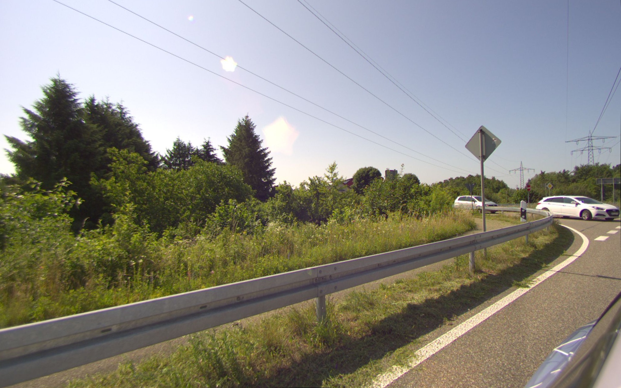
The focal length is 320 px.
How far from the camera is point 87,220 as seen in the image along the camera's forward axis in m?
25.7

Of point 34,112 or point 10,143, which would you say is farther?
point 34,112

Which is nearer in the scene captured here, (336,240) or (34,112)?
(336,240)

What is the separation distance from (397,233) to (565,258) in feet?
14.5

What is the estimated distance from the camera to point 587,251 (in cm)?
829

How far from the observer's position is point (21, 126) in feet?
77.2

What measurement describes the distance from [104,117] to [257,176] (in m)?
17.3

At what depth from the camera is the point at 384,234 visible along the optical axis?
995 centimetres

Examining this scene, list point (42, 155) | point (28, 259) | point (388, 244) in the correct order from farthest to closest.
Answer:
point (42, 155), point (388, 244), point (28, 259)

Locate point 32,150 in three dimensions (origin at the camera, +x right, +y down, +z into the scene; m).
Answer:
(-19.43, -2.73, 22.81)

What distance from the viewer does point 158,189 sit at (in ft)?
77.4

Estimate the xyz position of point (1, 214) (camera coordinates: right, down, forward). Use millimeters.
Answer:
(-6427, 496, 6765)

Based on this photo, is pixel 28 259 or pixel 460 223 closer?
pixel 28 259

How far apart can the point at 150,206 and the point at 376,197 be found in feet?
48.5

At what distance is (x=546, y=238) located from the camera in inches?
390

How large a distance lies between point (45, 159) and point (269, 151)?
24350mm

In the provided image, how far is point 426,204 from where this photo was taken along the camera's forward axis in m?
19.1

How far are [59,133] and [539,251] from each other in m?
29.3

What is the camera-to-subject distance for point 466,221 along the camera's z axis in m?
16.2

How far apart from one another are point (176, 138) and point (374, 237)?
59659 mm

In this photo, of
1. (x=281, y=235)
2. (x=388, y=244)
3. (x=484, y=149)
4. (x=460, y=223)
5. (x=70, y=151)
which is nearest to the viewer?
(x=484, y=149)

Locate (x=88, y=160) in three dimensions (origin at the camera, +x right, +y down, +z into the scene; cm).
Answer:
(-1732, -228, 2550)

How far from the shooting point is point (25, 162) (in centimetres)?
2264
